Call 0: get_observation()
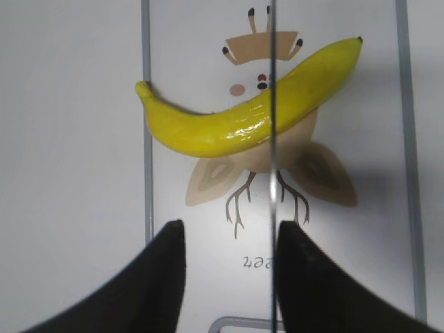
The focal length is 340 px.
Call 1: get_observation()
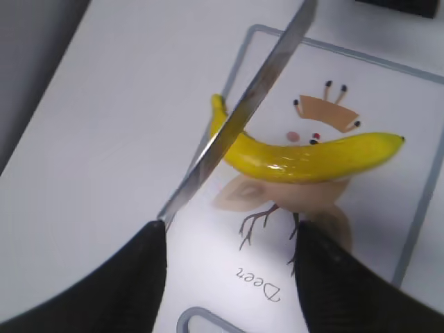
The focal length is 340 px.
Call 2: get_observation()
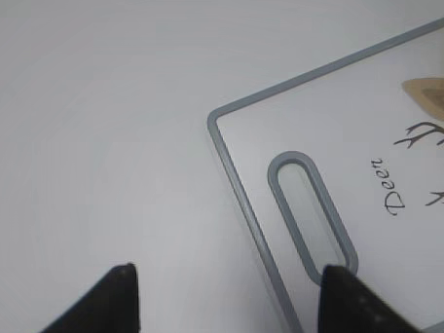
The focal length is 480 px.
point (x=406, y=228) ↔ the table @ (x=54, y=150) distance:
291 millimeters
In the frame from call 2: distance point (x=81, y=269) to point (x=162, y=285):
67 millimeters
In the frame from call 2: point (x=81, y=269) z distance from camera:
380 millimeters
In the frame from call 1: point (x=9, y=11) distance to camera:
370 millimeters
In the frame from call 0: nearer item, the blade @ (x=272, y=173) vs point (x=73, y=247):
the blade @ (x=272, y=173)
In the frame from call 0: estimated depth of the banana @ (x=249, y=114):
249 millimeters
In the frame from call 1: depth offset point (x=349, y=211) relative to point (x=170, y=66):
-71 millimeters
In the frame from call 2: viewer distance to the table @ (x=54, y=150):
402 millimeters
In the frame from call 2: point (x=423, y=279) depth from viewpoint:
358 millimeters
